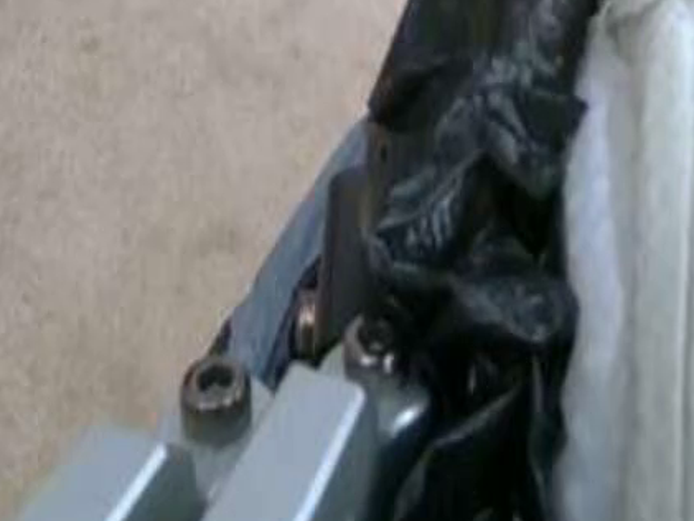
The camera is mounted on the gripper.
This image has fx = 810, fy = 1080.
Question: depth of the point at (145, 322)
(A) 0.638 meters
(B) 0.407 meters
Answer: (A) 0.638 meters

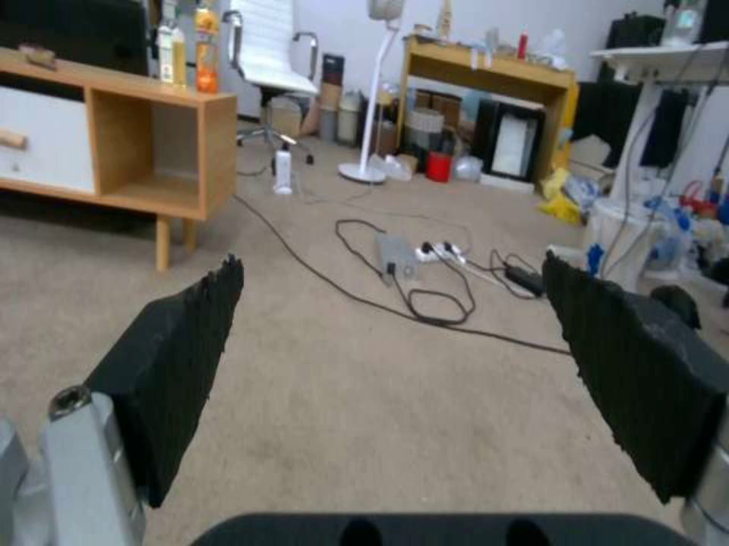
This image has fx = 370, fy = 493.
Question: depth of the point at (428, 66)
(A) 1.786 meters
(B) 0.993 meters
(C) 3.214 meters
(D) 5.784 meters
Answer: (C) 3.214 meters

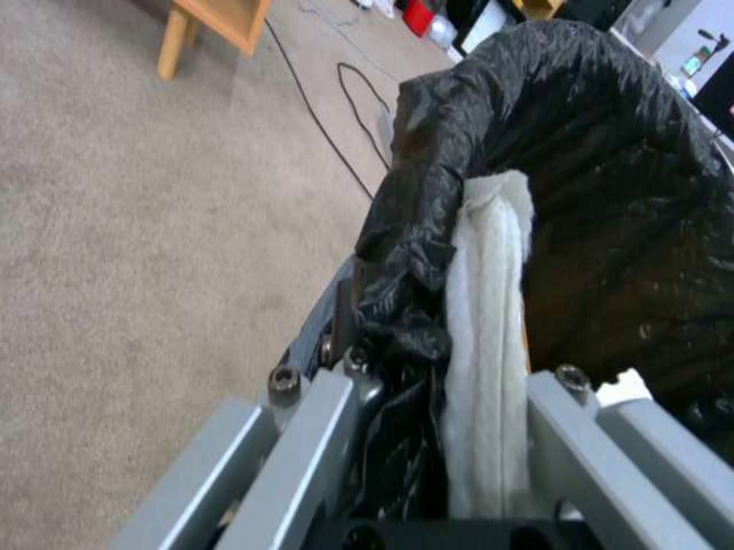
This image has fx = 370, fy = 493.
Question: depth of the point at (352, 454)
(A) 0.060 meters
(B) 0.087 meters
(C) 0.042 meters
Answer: (B) 0.087 meters

